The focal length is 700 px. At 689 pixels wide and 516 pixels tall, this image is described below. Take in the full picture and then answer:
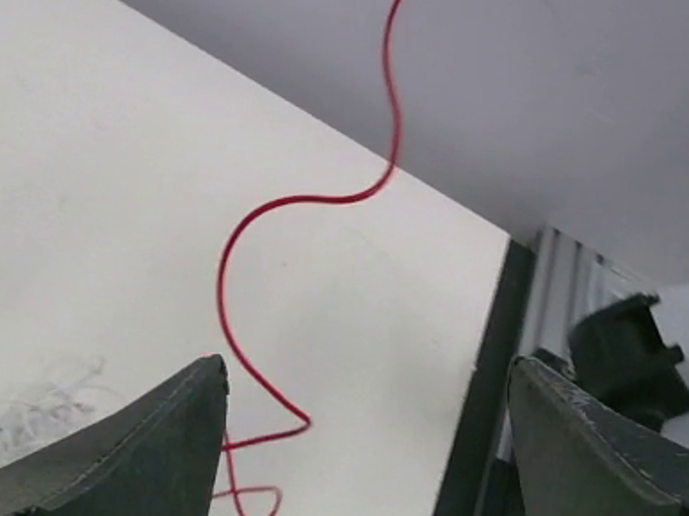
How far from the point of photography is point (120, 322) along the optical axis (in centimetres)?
47.6

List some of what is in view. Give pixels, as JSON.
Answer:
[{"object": "red wire", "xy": [390, 86]}]

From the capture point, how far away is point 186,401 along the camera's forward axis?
11.9 cm

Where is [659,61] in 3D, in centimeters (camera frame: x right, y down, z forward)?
(30.0, -18.7, 65.8)

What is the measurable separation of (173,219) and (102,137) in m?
0.101

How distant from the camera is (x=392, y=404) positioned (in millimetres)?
526

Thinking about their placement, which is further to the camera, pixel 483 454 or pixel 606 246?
pixel 606 246

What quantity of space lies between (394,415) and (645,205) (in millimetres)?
403

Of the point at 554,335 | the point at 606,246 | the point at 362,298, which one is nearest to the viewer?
the point at 362,298

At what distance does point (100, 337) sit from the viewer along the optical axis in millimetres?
462

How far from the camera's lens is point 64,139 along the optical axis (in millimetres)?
577

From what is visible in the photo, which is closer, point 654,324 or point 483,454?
point 654,324

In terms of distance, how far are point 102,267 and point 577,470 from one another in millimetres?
452

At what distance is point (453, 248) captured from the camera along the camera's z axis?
0.695 meters

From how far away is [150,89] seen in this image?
0.668m

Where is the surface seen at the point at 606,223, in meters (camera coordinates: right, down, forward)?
(0.292, -0.038, 0.769)

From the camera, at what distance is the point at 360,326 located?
56.8 cm

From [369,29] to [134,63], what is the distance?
23.9 centimetres
